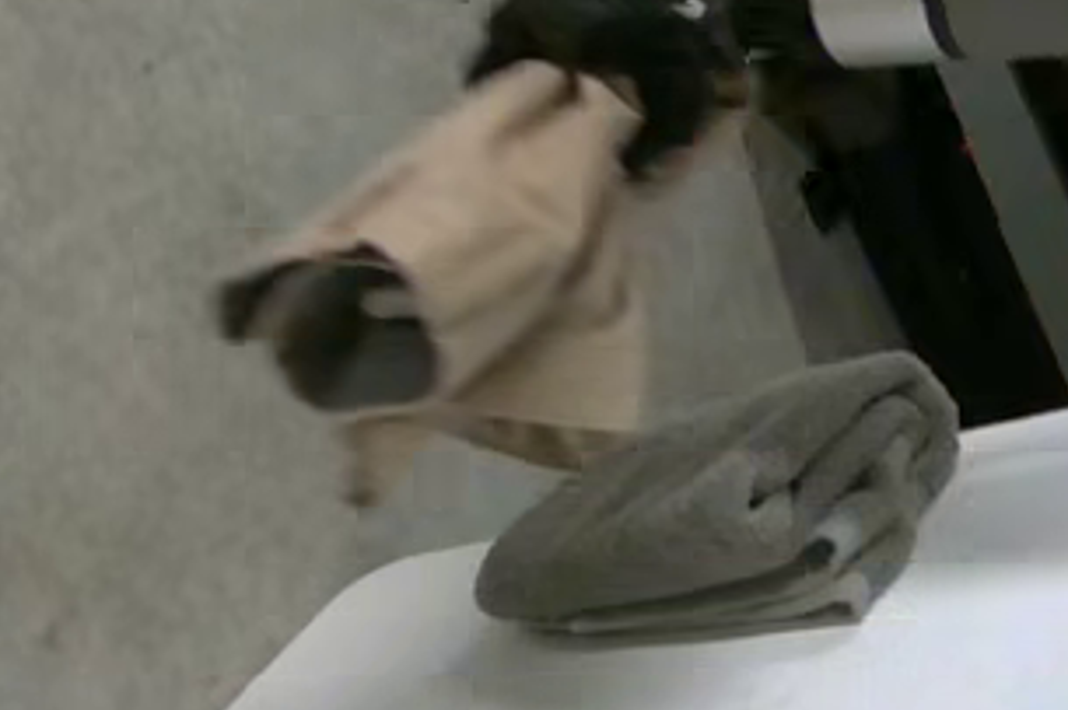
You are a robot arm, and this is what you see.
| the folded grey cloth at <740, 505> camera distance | 0.604 m |
